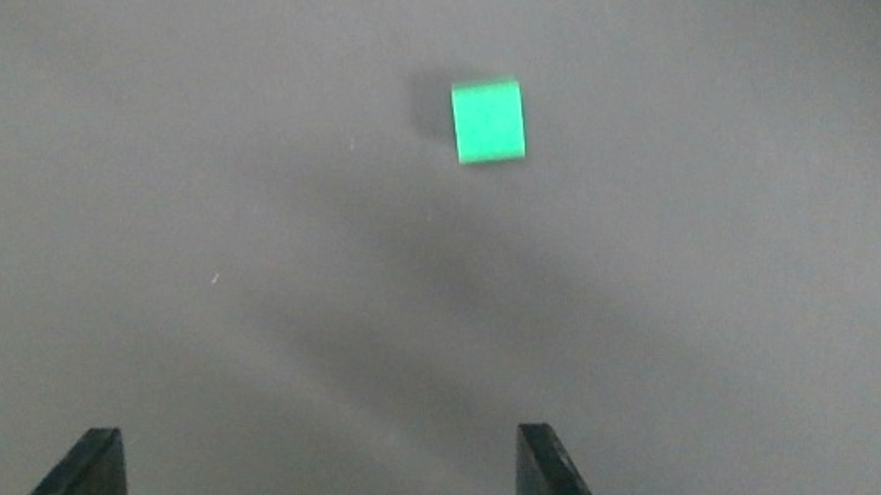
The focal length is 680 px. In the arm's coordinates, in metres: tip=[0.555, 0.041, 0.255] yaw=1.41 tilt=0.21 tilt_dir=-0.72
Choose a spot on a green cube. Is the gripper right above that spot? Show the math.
Green cube: at (490, 120)
Spot straight below the gripper: (394, 209)
Error right in the picture ≈ 0.055 m
Error up in the picture ≈ 0.055 m
Picture right, in the arm's axes = (cos(yaw), sin(yaw)) = (cos(1.41), sin(1.41)) = (0.160, 0.987)
Picture up, in the arm's axes = (-sin(yaw), cos(yaw)) = (-0.987, 0.160)
Move = error right · picture right + error up · picture up = 0.055 · (0.160, 0.987) + 0.055 · (-0.987, 0.160) = (-0.045, 0.063) m
New position = tip + move = (0.555, 0.041) + (-0.045, 0.063) = (0.510, 0.104) m
Distance to move = √((-0.045)² + 0.063²) = 0.077 m
Lined up (within 0.02 m)? 0.077 ≥ 0.02, so no
